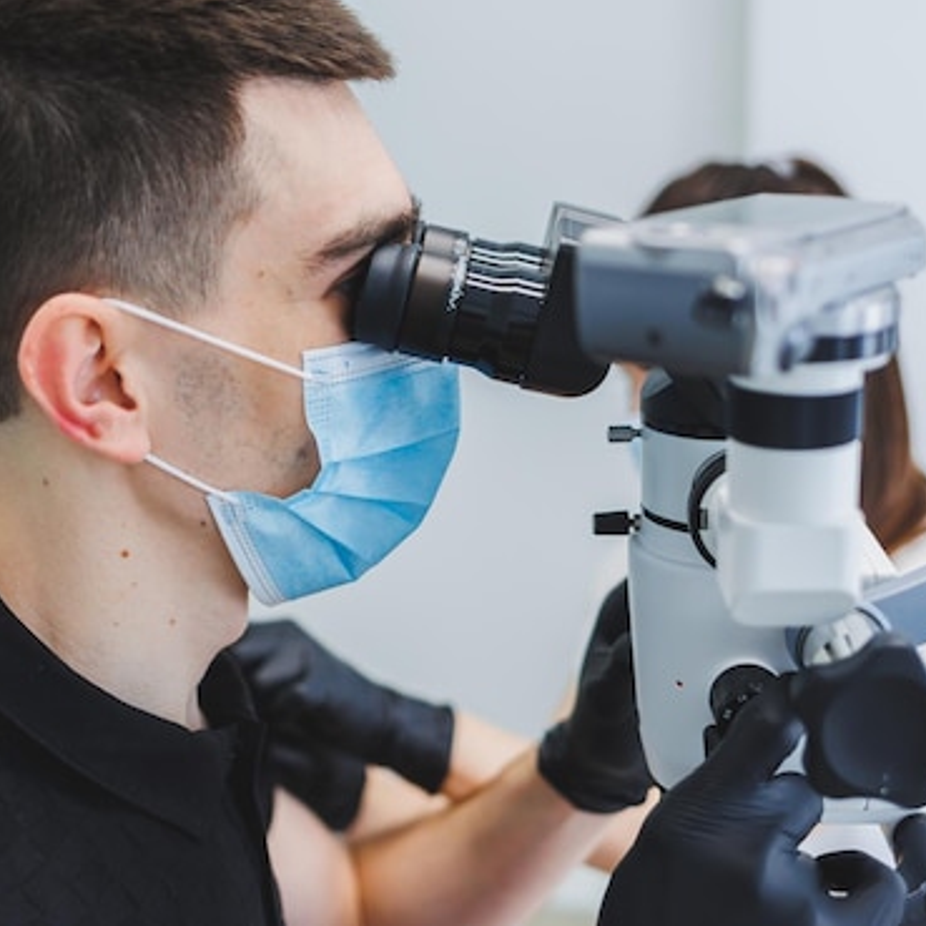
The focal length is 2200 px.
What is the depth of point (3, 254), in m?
0.855
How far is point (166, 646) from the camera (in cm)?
90.0
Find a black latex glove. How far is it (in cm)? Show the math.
Position in the image: (340, 706)
Endpoints: (232, 646), (447, 764)
Span in pixels = √((447 - 232)² + (764 - 646)²) = 245 px
Actual span ≈ 12.1 cm
Depth = focal length × actual span / span in pixels = 2200 × 12.1 / 245 = 108.7 cm
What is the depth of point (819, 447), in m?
0.681
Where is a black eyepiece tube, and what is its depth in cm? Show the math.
Position in the image: (480, 309)
Endpoints: (367, 274), (608, 365)
Span in pixels = √((608 - 367)² + (365 - 274)²) = 258 px
Actual span ≈ 10.1 cm
Depth = focal length × actual span / span in pixels = 2200 × 10.1 / 258 = 86.1 cm
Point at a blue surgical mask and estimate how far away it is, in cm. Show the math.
Position in the image: (355, 475)
Endpoints: (247, 585), (422, 360)
Span in pixels = √((422 - 247)² + (585 - 360)²) = 285 px
Actual span ≈ 11.8 cm
Depth = focal length × actual span / span in pixels = 2200 × 11.8 / 285 = 91.1 cm
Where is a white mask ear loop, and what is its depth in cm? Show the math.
Position in the image: (207, 337)
Endpoints: (104, 299), (309, 377)
Span in pixels = √((309 - 104)² + (377 - 299)²) = 219 px
Actual span ≈ 8.6 cm
Depth = focal length × actual span / span in pixels = 2200 × 8.6 / 219 = 86.4 cm
